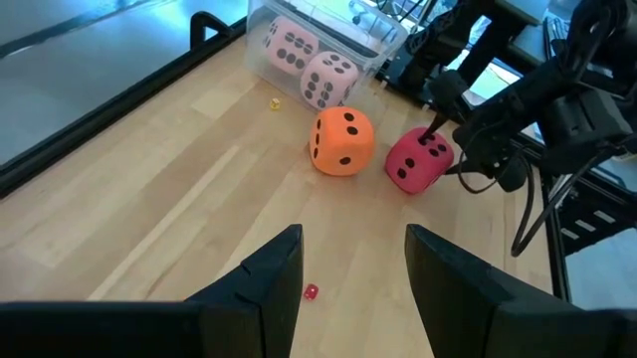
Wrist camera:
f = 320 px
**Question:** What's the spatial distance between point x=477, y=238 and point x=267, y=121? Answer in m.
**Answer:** 0.396 m

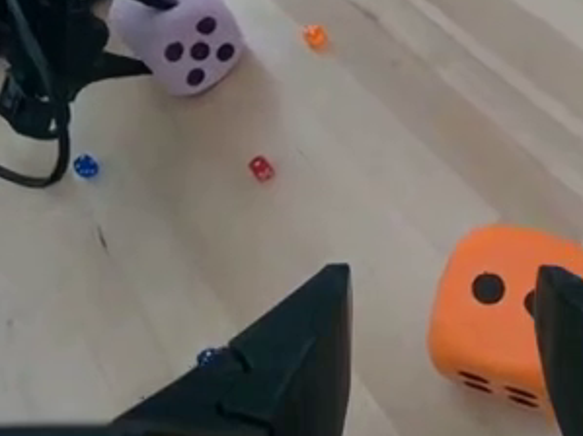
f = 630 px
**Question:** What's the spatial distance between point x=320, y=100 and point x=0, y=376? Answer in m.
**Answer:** 0.313 m

